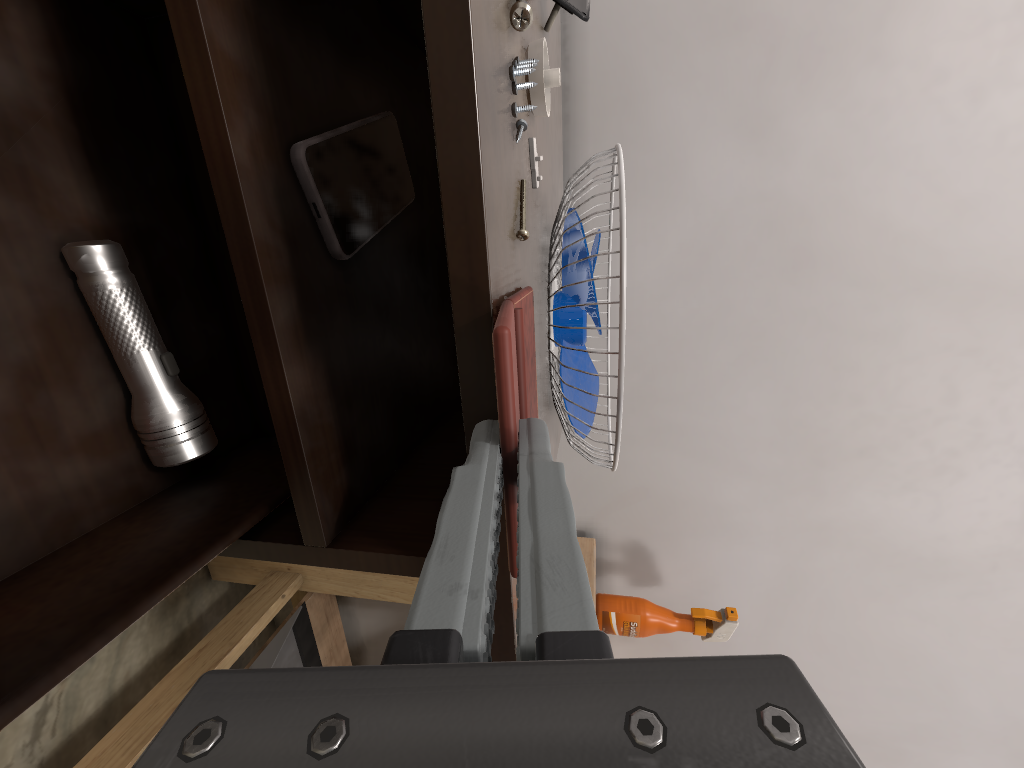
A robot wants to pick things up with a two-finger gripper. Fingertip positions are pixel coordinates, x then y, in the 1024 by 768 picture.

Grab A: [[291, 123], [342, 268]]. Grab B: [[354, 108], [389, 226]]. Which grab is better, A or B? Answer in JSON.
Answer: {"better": "B", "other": "off_balance"}

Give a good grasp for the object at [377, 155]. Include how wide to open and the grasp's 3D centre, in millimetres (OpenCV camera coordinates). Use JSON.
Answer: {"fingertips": [[340, 111], [381, 235]], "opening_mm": 90, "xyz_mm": [-118, -162, 321]}

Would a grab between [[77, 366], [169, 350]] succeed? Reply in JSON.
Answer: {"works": true}

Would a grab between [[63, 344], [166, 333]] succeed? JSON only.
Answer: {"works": true}

